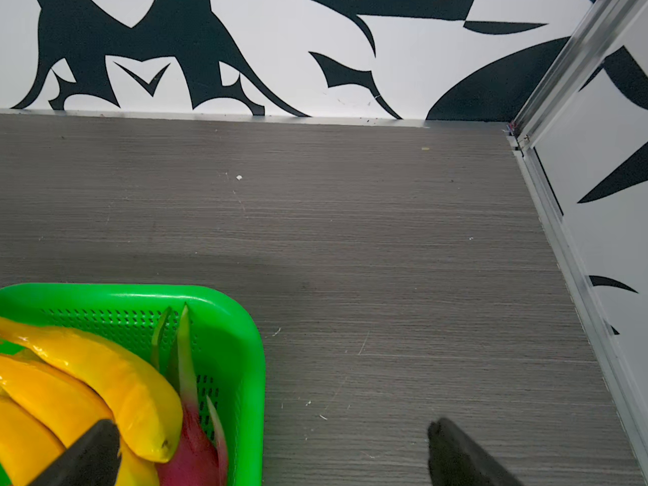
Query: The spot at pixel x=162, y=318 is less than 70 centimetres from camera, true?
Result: yes
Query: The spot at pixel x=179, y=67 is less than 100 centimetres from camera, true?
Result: yes
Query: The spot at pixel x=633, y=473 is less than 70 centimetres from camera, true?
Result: yes
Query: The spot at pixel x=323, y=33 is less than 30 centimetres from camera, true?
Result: no
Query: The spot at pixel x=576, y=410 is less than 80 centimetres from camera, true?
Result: yes
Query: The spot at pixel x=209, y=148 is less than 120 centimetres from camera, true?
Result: yes
